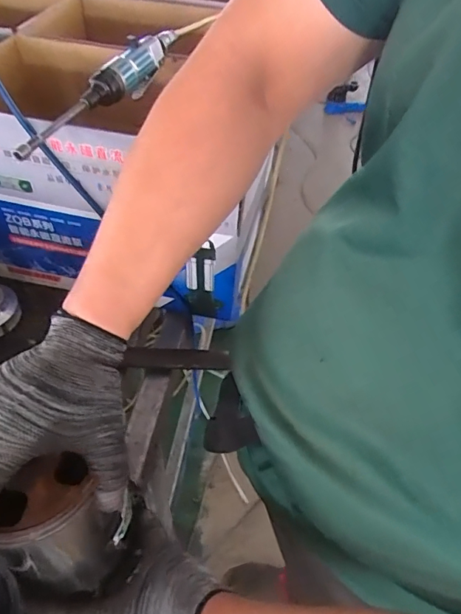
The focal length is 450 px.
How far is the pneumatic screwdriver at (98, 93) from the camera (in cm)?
57.2
